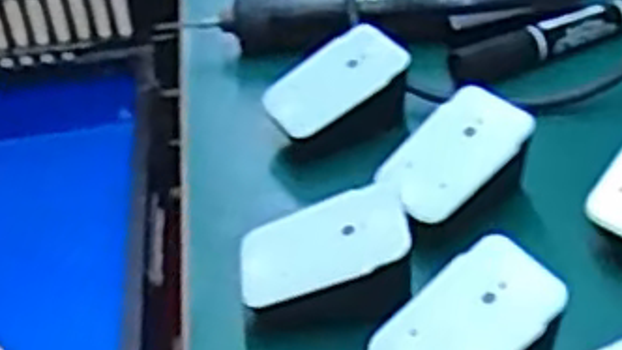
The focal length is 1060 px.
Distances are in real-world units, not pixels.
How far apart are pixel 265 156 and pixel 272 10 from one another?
98mm

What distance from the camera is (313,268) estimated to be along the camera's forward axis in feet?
1.36

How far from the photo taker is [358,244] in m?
0.41

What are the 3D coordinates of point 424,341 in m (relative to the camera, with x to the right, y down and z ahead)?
(0.041, 0.060, 0.382)

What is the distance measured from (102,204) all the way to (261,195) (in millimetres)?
557

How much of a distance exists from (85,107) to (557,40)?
22.35 inches

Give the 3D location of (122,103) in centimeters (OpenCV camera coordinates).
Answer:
(-17.5, -6.7, 100.4)

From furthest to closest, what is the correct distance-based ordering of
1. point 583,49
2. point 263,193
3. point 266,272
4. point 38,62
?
point 38,62, point 583,49, point 263,193, point 266,272

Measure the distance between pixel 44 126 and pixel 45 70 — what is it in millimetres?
55

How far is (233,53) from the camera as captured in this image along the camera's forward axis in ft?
1.94

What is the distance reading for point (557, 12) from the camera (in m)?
0.55

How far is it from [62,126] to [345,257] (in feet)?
2.16

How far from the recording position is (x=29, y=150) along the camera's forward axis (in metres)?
1.03

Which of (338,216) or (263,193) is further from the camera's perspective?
(263,193)

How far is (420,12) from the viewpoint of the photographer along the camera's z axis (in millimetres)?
570

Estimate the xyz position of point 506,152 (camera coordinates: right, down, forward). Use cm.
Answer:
(8.4, -0.9, 44.9)

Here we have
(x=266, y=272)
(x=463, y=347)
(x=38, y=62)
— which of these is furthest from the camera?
(x=38, y=62)

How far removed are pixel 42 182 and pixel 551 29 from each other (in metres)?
0.62

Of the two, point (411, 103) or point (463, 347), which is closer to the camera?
point (463, 347)

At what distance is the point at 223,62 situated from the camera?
1.951 feet

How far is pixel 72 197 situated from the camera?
3.407 feet

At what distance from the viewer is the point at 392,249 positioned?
405 mm

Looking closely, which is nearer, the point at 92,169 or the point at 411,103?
the point at 411,103
